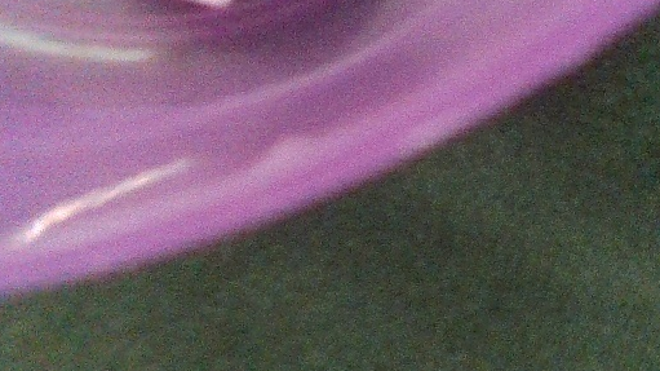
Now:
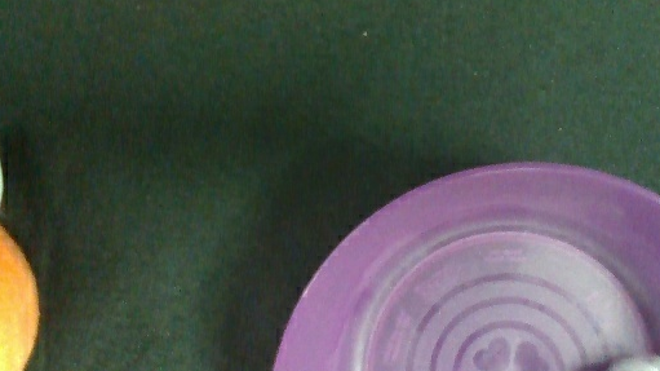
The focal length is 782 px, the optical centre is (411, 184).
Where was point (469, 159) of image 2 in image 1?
out of view
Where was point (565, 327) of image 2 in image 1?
out of view
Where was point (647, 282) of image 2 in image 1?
out of view
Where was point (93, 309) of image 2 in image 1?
out of view
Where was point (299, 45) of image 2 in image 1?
out of view
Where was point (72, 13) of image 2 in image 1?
out of view
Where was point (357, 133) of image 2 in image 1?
out of view
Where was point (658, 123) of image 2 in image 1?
out of view
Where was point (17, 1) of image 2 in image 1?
out of view
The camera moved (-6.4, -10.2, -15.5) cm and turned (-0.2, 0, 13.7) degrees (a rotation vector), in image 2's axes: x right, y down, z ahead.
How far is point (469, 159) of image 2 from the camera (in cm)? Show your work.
Same point in image 1: out of view, so can't triangulate
Estimated depth: about 22.9 cm
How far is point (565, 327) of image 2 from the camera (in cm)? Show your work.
Same point in image 1: out of view, so can't triangulate
Estimated depth: about 22.7 cm
